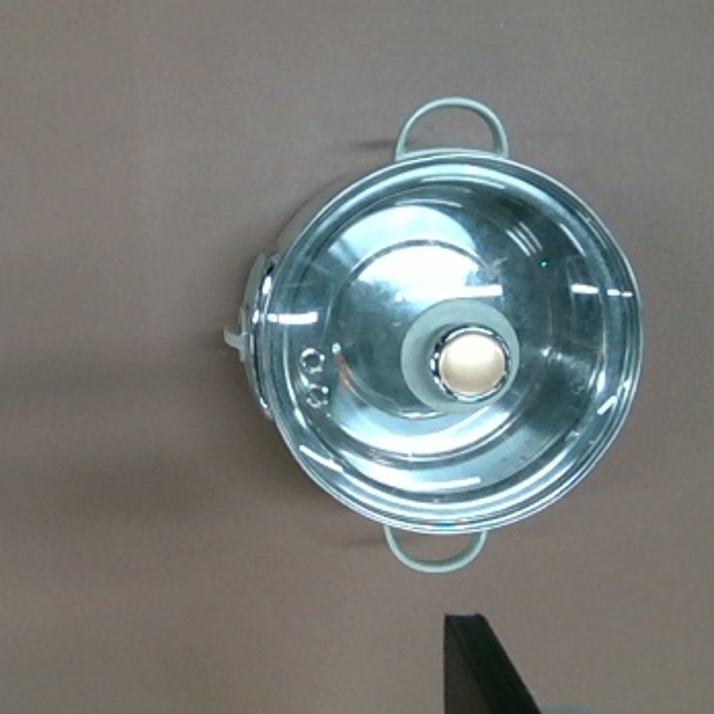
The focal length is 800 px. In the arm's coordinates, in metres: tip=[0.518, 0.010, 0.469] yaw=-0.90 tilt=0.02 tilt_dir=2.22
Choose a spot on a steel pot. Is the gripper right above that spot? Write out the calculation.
Steel pot: pixel (438, 337)
Going straight down, the gripper lands at: (255, 367)
Gap right in the picture ≈ 0.106 m
Gap up in the picture ≈ 0.026 m
Picture right, in the arm's axes = (cos(yaw), sin(yaw)) = (cos(-0.90), sin(-0.90)) = (0.622, -0.783)
Picture up, in the arm's axes = (-sin(yaw), cos(yaw)) = (0.783, 0.622)
Move = gap right × picture right + gap up × picture up = 0.106 × (0.622, -0.783) + 0.026 × (0.783, 0.622) = (0.086, -0.067) m
Goal = tip + move = (0.518, 0.010) + (0.086, -0.067) = (0.604, -0.057) m
Distance to move = √(0.086² + (-0.067)²) = 0.109 m
Lined up (within 0.02 m)? 0.109 ≥ 0.02, so no
